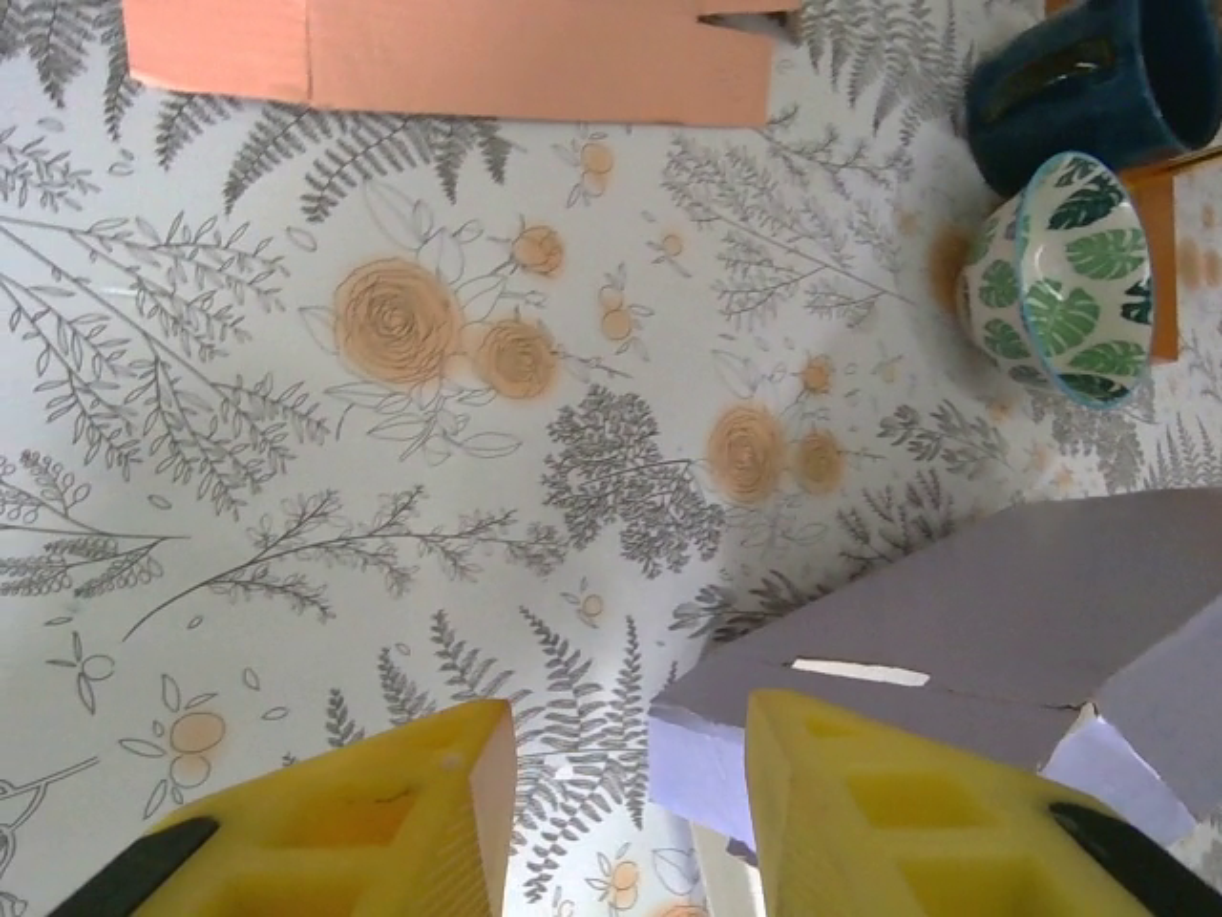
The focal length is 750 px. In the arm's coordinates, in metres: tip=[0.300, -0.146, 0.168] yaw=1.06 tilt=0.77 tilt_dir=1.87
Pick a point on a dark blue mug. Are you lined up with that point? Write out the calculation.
Dark blue mug: at (1079, 79)
Spot straight below the gripper: (345, 612)
Gap right in the image ~ 0.303 m
Gap up in the image ~ 0.224 m
Image right, in the arm's axes = (cos(yaw), sin(yaw)) = (cos(1.06), sin(1.06)) = (0.489, 0.872)
Image up, in the arm's axes = (-sin(yaw), cos(yaw)) = (-0.872, 0.489)
Move = gap right * image right + gap up * image up = 0.303 * (0.489, 0.872) + 0.224 * (-0.872, 0.489) = (-0.047, 0.374) m
New position = tip + move = (0.300, -0.146) + (-0.047, 0.374) = (0.253, 0.228) m
Distance to move = sqrt((-0.047)**2 + 0.374**2) = 0.377 m
Lined up (within 0.02 m)? 0.377 >= 0.02, so no
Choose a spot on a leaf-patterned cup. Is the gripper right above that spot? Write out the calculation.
Leaf-patterned cup: at (1064, 277)
Spot straight below the gripper: (345, 612)
Gap right in the image ~ 0.364 m
Gap up in the image ~ 0.152 m
Image right, in the arm's axes = (cos(yaw), sin(yaw)) = (cos(1.06), sin(1.06)) = (0.489, 0.872)
Image up, in the arm's axes = (-sin(yaw), cos(yaw)) = (-0.872, 0.489)
Move = gap right * image right + gap up * image up = 0.364 * (0.489, 0.872) + 0.152 * (-0.872, 0.489) = (0.045, 0.392) m
New position = tip + move = (0.300, -0.146) + (0.045, 0.392) = (0.345, 0.246) m
Distance to move = sqrt(0.045**2 + 0.392**2) = 0.395 m
Lined up (within 0.02 m)? 0.395 >= 0.02, so no
